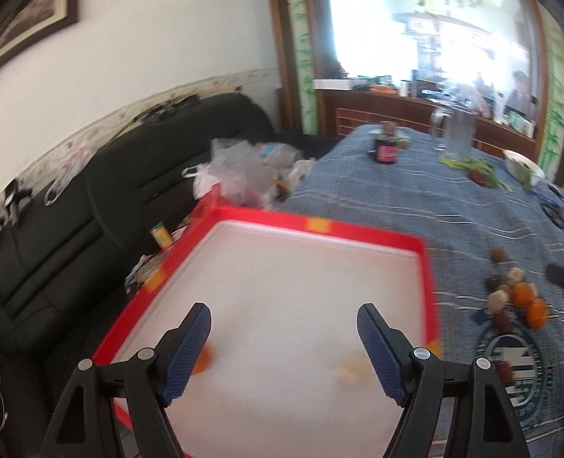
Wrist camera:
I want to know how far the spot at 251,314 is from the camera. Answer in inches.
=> 7.7 in
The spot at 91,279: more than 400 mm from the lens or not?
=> Yes
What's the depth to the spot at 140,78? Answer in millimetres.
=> 812 mm
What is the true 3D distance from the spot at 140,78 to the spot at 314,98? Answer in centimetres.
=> 101.7 cm
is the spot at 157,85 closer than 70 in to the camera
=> Yes
